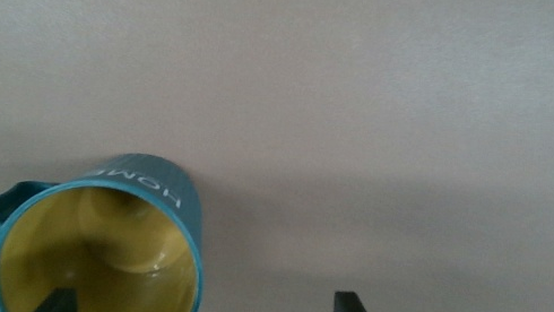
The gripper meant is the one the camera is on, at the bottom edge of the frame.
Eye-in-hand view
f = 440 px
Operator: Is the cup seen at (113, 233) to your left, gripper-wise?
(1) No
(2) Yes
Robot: (2) Yes
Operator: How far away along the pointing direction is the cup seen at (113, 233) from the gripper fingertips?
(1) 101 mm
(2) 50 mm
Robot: (1) 101 mm
